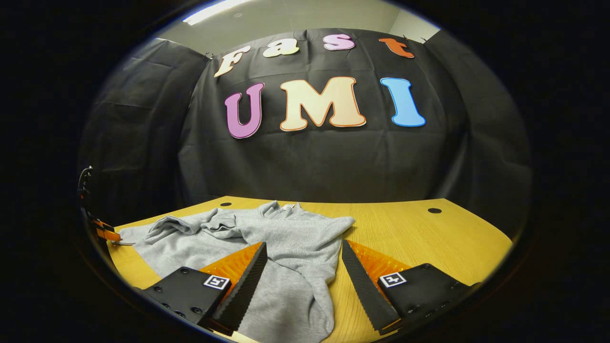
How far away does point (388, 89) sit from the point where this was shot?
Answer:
Looks like 20.3 inches.
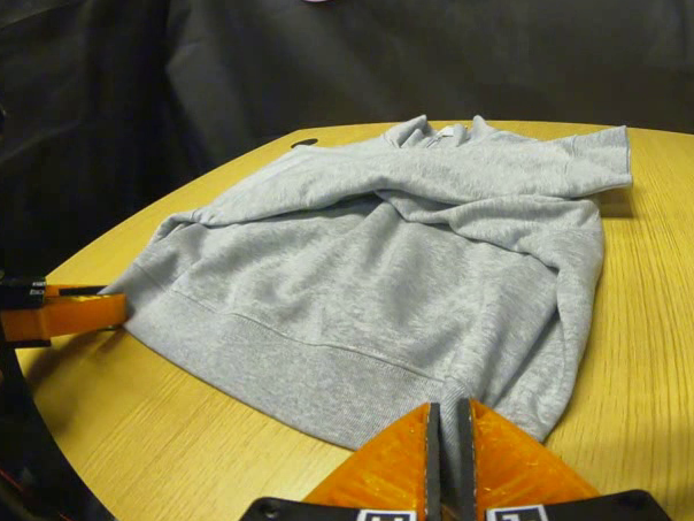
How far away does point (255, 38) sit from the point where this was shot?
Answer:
Looks like 30.4 inches.
